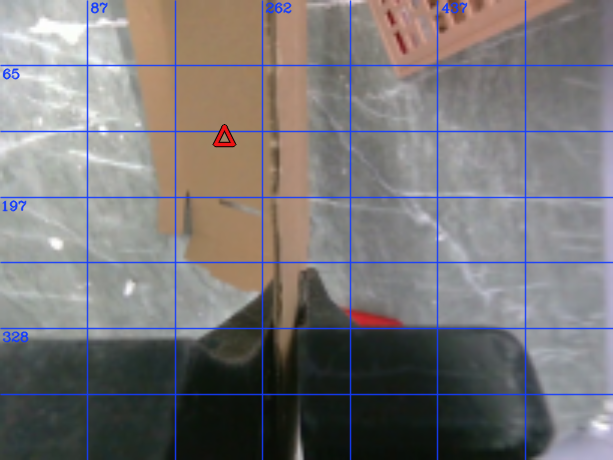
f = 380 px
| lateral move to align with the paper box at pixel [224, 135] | left: 7 cm |
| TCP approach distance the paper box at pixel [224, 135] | 15 cm |
